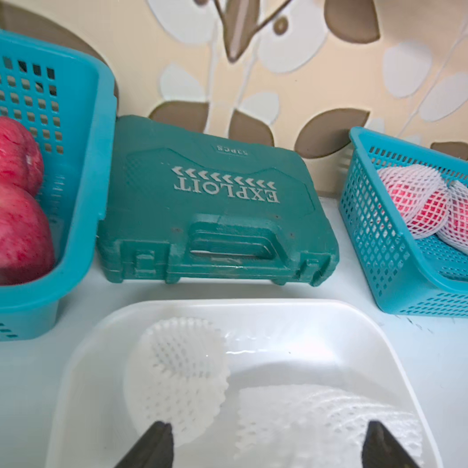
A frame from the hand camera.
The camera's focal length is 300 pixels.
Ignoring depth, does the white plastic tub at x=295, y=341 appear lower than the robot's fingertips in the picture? No.
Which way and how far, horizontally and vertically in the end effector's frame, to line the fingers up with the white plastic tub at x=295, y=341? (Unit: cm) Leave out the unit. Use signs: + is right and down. (2.5, 10.3)
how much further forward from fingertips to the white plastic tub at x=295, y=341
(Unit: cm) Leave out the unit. 16.4
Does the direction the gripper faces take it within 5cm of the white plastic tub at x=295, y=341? No.
